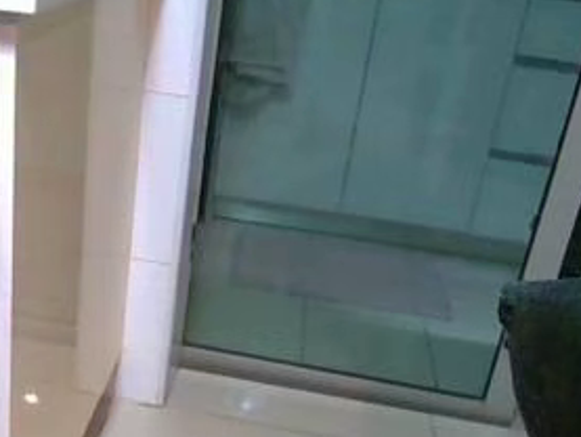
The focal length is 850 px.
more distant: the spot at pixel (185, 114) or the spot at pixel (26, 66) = spot at pixel (185, 114)
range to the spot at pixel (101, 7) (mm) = 881
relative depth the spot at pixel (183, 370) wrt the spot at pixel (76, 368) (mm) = 406
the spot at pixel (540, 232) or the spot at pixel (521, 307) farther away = spot at pixel (540, 232)
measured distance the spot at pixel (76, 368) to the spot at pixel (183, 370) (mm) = 421
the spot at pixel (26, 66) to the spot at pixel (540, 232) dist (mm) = 861
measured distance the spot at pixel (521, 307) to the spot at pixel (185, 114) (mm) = 1078
